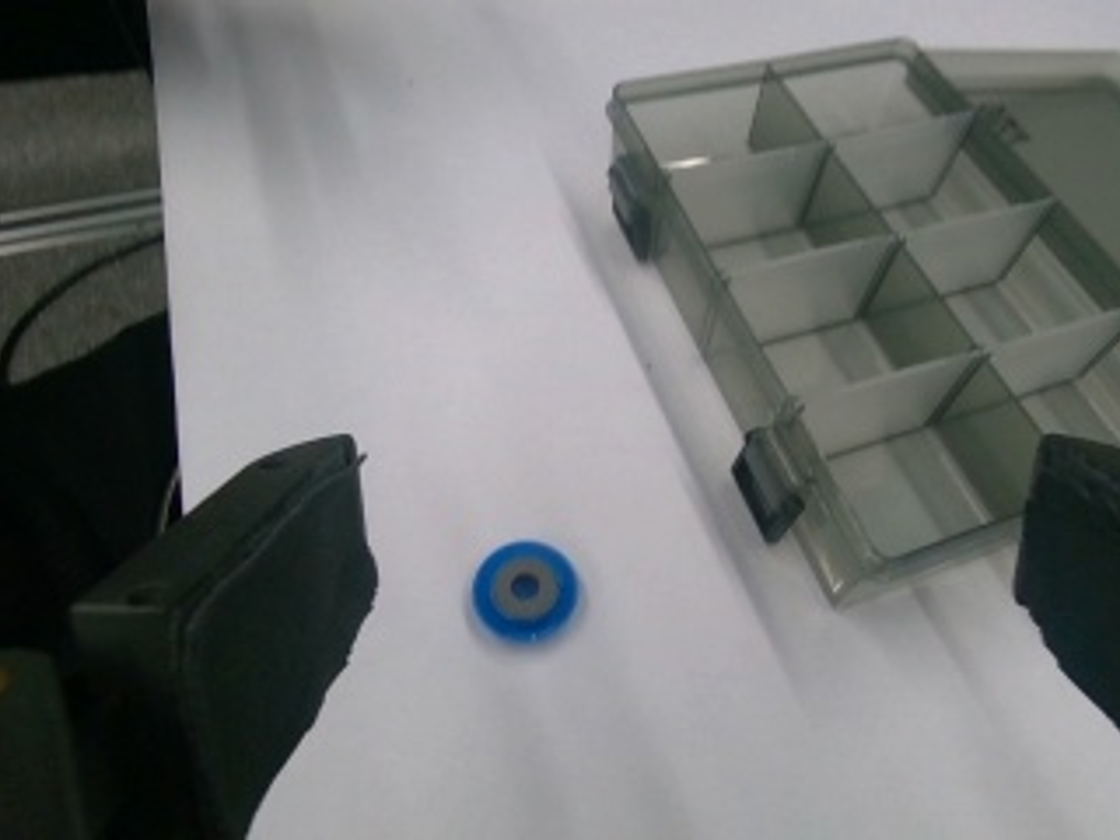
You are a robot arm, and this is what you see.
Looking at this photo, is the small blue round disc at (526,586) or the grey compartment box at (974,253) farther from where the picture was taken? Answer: grey compartment box
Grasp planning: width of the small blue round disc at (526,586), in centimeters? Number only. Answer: 2.8
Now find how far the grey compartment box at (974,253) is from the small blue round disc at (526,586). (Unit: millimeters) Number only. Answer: 194
